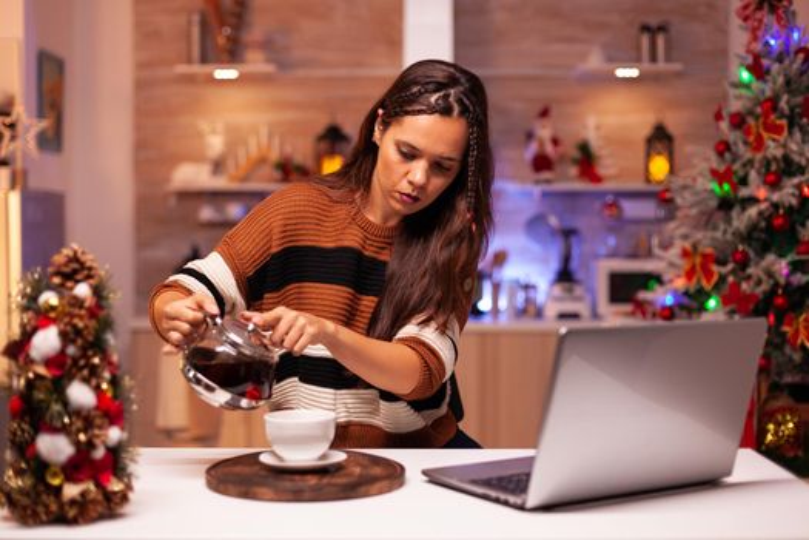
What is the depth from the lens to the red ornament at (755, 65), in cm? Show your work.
Edges: (753, 54), (762, 79)
Actual size across the line of sight ~ 10.5 cm
Apparent size = sqrt((762 - 753)**2 + (79 - 54)**2) = 27 px
Focal length ~ 1160 px
Distance from the camera = focal length * actual size / apparent size = 1160 * 10.5 / 27 = 451.1 cm
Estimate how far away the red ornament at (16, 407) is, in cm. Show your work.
Edges: (15, 394), (15, 418)
Actual size across the line of sight ~ 3.1 cm
Apparent size = 418 - 394 = 24 px
Distance from the camera = focal length * actual size / apparent size = 1160 * 3.1 / 24 = 149.8 cm
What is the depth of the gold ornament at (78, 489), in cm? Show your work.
Edges: (61, 492), (93, 490)
Actual size across the line of sight ~ 4.2 cm
Apparent size = sqrt((93 - 61)**2 + (492 - 490)**2) = 32 px
Distance from the camera = focal length * actual size / apparent size = 1160 * 4.2 / 32 = 152.2 cm
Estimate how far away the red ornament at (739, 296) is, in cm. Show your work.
Edges: (723, 291), (753, 310)
Actual size across the line of sight ~ 13.6 cm
Apparent size = sqrt((753 - 723)**2 + (310 - 291)**2) = 36 px
Distance from the camera = focal length * actual size / apparent size = 1160 * 13.6 / 36 = 438.2 cm
